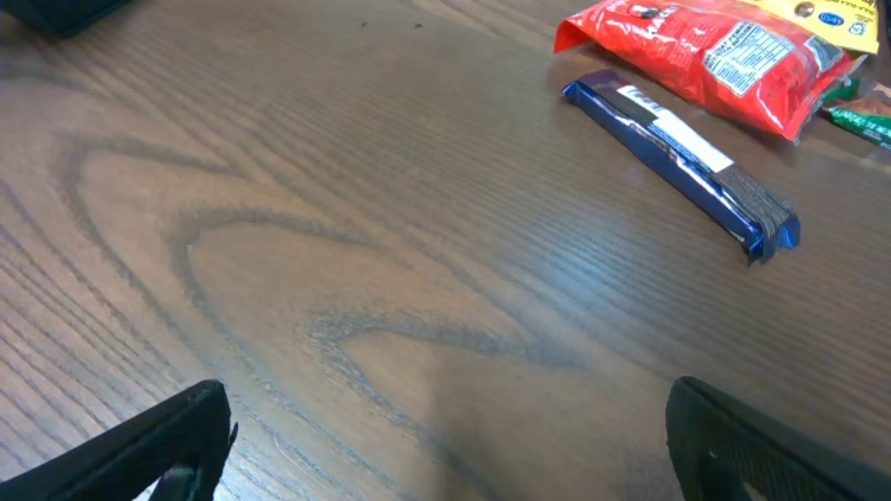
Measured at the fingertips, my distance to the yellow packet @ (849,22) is thirty-eight centimetres.
